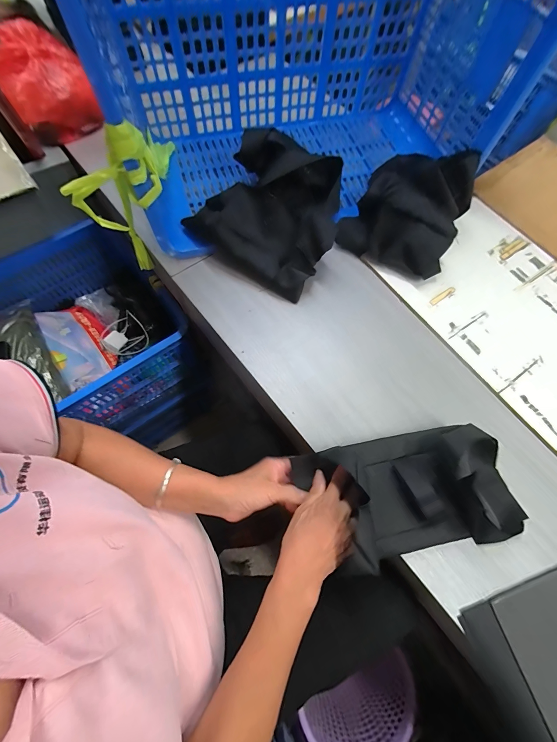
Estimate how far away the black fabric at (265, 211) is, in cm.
54.9
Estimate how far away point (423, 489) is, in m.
0.359
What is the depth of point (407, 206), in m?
0.475
